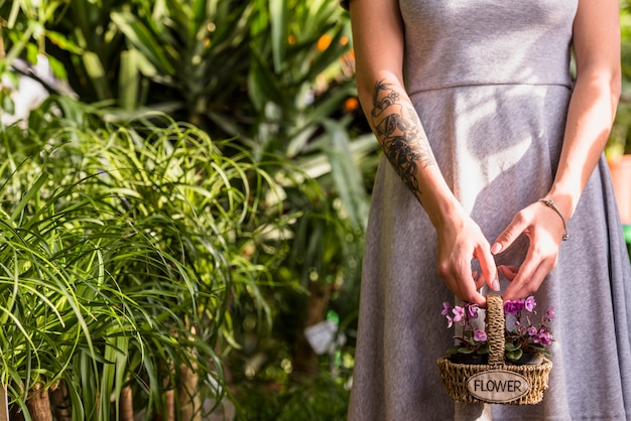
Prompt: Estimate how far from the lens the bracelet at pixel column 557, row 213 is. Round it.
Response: Around 6 feet.

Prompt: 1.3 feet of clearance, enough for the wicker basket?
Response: Yes.

